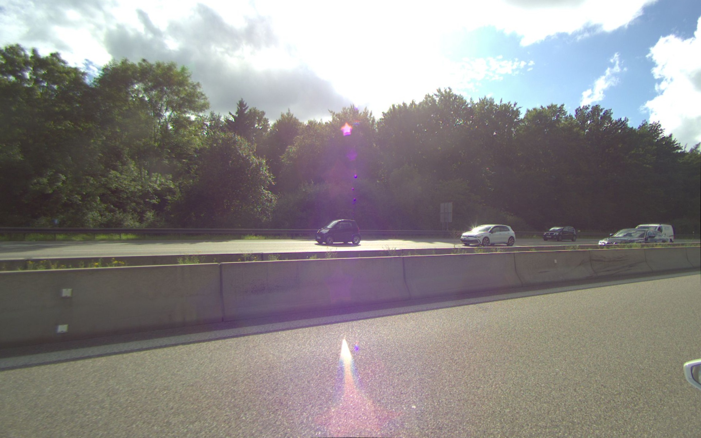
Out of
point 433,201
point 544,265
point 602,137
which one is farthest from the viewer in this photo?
point 602,137

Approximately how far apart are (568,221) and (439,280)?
6585 cm

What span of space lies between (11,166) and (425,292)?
3342 cm

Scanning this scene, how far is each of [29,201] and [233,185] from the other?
14.0 metres

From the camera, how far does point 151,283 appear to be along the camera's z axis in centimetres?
500

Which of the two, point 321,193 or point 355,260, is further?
point 321,193

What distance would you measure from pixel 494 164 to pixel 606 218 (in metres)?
24.0

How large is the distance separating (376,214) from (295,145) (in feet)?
50.1

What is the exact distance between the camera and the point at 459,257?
8069 millimetres

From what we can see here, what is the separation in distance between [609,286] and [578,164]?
6066cm

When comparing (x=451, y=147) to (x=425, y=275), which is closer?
(x=425, y=275)

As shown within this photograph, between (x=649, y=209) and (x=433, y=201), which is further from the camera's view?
(x=649, y=209)

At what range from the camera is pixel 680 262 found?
13769mm

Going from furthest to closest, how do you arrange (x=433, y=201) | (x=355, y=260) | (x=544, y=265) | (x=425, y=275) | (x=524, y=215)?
(x=524, y=215) → (x=433, y=201) → (x=544, y=265) → (x=425, y=275) → (x=355, y=260)

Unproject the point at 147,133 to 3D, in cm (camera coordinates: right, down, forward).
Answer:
(-1605, -659, 2805)

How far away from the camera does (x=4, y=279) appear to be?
13.9 feet

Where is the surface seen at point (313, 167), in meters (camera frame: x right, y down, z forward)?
(-5.24, -6.81, 47.08)

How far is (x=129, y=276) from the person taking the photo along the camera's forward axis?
4.84 m

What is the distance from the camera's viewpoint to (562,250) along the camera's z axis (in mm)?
10243

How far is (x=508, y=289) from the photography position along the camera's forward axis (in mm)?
8118

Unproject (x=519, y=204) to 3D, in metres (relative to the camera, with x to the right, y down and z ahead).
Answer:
(29.65, -2.84, 64.03)

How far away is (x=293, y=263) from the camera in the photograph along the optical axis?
605cm

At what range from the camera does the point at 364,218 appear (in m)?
37.9
